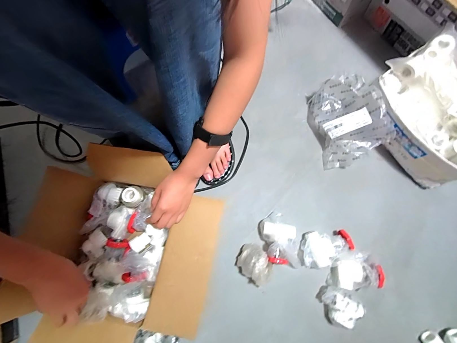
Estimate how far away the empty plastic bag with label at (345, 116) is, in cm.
49.8
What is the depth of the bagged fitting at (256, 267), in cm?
45.8
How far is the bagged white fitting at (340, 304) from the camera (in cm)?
43.4
